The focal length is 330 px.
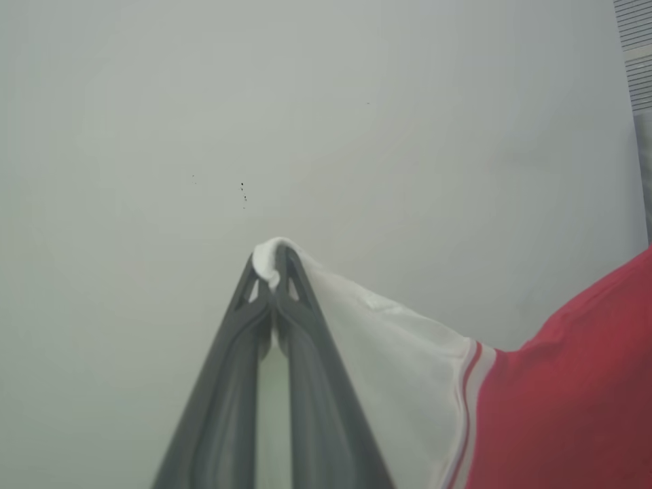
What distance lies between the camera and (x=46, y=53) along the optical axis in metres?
0.394

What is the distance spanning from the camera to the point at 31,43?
0.386 metres

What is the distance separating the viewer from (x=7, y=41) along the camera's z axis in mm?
377

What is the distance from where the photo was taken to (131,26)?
425 millimetres

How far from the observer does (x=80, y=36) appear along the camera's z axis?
0.404 m
